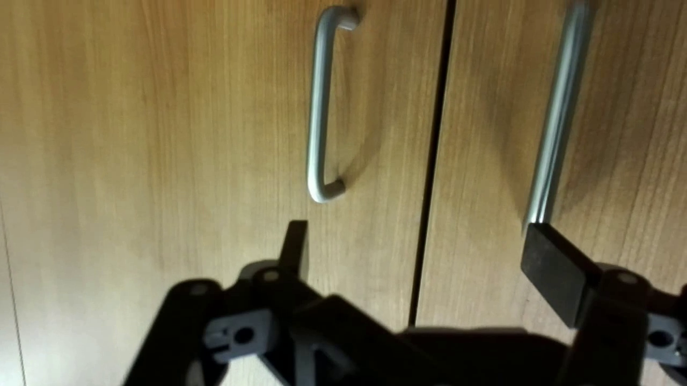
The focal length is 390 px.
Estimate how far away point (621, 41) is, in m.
0.171
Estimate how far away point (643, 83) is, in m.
0.170
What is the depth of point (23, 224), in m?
0.392
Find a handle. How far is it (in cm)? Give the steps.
Location: (558, 112)
Edge pixels: (547, 111), (573, 116)
Apparent size = √((573 − 547)² + (116 − 111)²) = 26 px
True size ≈ 1.0 cm
Distance from the camera = focal length × true size ÷ apparent size = 390 × 1.0 ÷ 26 = 15.0 cm
